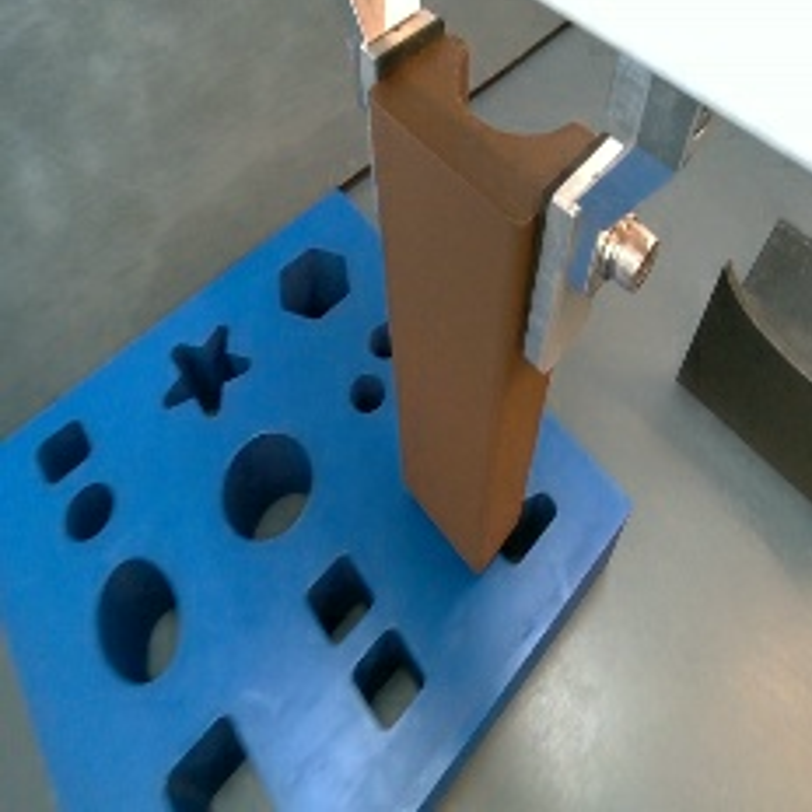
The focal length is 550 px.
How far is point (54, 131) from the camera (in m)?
0.33
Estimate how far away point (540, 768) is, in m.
0.25
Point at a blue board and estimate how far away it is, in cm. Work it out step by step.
Position in the image: (348, 652)
Opposite edges: (87, 381), (453, 767)
Span in the image = √((453 - 87)² + (767 - 381)²) = 532 px
True span ≈ 23.5 cm
Depth = focal length × true span / span in the image = 550 × 23.5 / 532 = 24.3 cm
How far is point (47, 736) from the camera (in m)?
0.21
